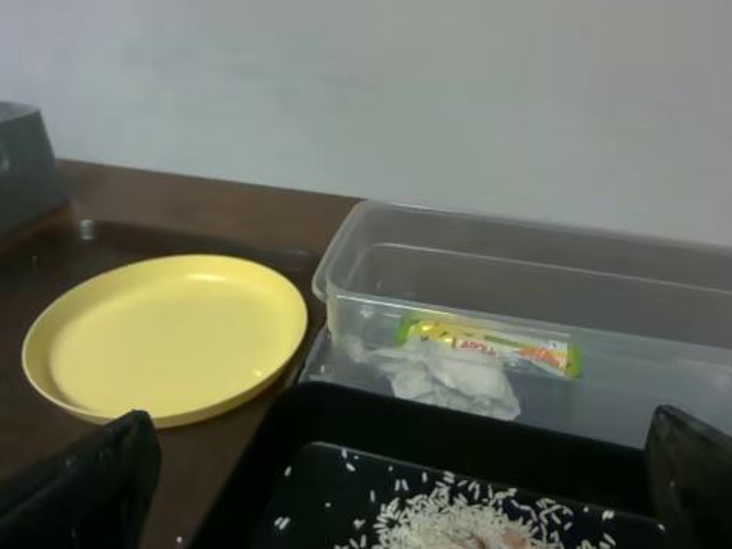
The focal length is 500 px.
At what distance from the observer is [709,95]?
482 millimetres

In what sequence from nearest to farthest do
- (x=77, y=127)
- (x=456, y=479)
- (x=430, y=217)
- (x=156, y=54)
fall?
(x=456, y=479) < (x=430, y=217) < (x=156, y=54) < (x=77, y=127)

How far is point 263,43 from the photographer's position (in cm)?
55.7

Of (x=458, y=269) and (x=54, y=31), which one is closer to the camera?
(x=458, y=269)

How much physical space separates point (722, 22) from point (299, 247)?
0.459m

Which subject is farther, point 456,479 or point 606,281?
point 606,281

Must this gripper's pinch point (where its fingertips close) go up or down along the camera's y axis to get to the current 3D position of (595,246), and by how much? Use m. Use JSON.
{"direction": "up", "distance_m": 0.055}

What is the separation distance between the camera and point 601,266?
1.160ft

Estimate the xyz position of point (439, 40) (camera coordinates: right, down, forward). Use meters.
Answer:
(0.079, -0.247, 0.516)

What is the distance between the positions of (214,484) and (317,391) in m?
0.073

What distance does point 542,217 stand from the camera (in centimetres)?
58.4

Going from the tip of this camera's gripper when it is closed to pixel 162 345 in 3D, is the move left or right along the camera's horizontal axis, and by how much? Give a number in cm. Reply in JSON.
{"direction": "left", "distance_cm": 15.1}

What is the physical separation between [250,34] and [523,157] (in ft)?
1.104

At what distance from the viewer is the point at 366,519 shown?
0.258 m

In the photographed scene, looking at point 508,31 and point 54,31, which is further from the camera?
point 54,31

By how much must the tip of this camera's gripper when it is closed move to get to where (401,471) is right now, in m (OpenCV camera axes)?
(0.016, 0.079, 0.188)

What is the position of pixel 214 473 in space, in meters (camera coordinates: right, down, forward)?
(-0.083, 0.110, 0.277)

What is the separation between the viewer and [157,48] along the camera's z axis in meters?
0.586

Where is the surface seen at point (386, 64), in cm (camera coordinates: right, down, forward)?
(2.3, -23.0, 54.0)

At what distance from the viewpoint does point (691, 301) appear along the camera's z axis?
0.350 meters

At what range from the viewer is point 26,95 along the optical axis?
0.653 meters

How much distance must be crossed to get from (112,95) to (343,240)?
1.581 feet

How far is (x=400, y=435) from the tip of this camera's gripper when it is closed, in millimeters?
198

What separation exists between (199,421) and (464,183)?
0.406m

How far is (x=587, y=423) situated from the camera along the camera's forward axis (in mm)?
280

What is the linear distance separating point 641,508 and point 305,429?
192mm

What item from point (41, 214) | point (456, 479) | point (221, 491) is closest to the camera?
point (221, 491)
